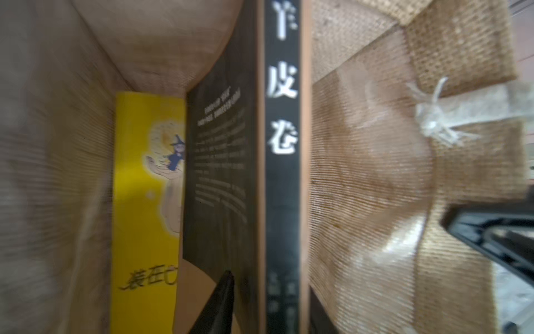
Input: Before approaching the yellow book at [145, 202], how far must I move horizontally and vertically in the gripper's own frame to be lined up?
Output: Left 11.7 centimeters / down 2.3 centimeters
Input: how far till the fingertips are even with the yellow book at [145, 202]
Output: 9.1 centimeters
